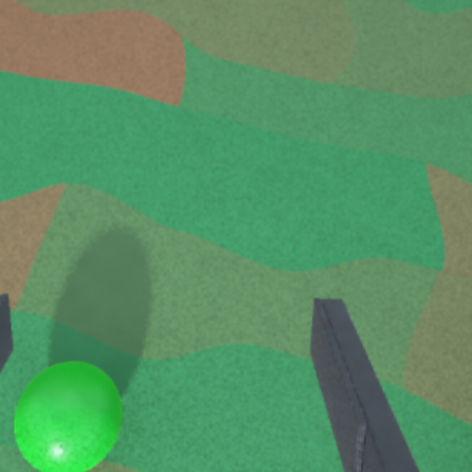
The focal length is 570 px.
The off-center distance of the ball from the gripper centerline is 4 cm to the left.
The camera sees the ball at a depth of 20 cm.
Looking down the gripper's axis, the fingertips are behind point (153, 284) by 11 cm.
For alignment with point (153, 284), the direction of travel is left.
